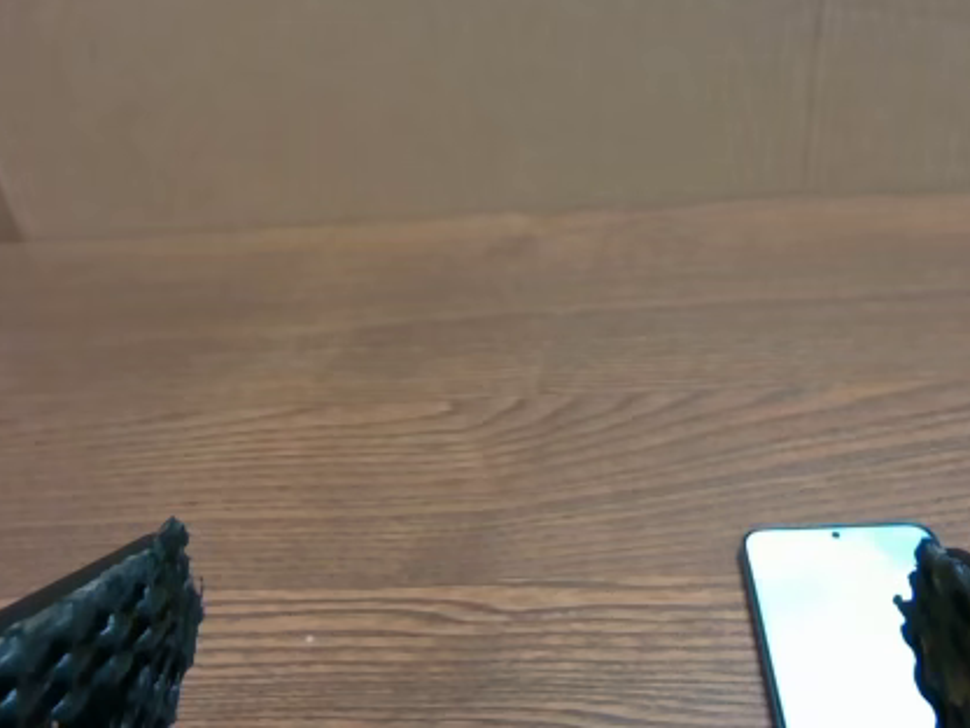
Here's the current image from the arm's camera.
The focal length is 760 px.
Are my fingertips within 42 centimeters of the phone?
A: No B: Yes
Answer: B
